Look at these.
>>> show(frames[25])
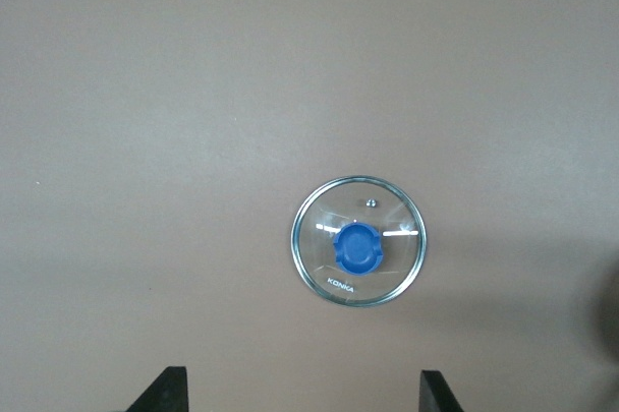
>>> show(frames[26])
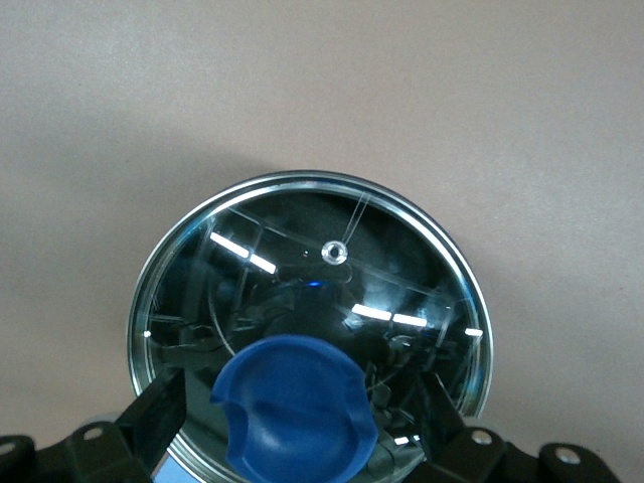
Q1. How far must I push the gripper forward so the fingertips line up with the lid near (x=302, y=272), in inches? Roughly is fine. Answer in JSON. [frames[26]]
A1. {"value_in": 2}

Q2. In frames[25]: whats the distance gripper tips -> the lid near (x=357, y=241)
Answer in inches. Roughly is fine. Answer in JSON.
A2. {"value_in": 12}

